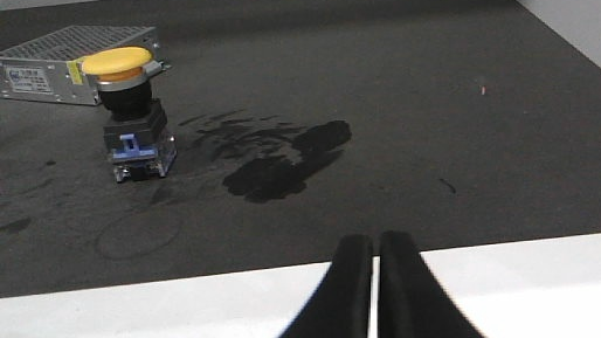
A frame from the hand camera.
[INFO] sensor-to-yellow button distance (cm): 34.1
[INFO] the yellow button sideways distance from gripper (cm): left: 14.3
